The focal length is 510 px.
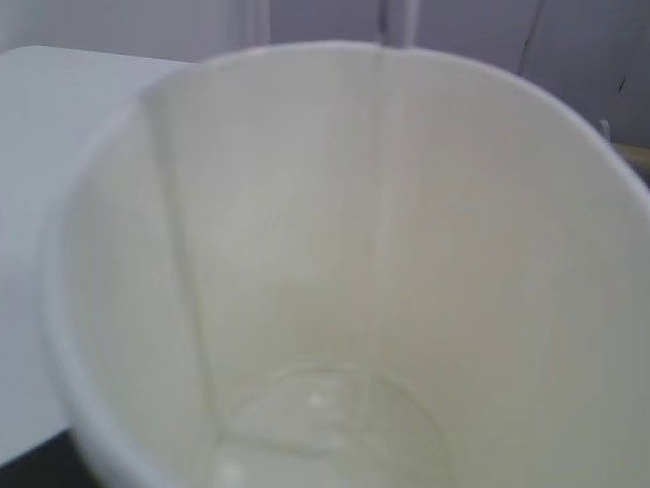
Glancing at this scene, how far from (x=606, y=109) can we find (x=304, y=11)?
0.909 meters

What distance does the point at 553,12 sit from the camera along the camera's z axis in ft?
4.260

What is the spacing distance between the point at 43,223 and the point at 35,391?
0.143 metres

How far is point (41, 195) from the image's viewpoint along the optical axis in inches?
15.15

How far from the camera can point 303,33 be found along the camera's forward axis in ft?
4.500

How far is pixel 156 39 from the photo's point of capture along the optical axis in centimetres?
85.7

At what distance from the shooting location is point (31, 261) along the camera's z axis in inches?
13.11

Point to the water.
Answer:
(334, 424)

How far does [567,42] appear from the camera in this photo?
135.5cm

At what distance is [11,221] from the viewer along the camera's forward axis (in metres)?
0.359

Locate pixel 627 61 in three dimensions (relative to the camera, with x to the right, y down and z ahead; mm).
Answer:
(811, -490, 1379)

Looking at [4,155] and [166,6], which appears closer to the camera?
[4,155]

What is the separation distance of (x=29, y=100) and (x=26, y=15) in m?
0.182

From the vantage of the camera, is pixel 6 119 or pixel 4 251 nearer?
pixel 4 251

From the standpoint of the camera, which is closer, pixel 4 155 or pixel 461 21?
pixel 4 155

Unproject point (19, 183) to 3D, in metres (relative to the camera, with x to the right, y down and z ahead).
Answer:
(-0.233, -0.047, 0.395)

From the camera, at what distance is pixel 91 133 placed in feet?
1.500

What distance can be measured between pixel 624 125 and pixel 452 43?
0.593 metres
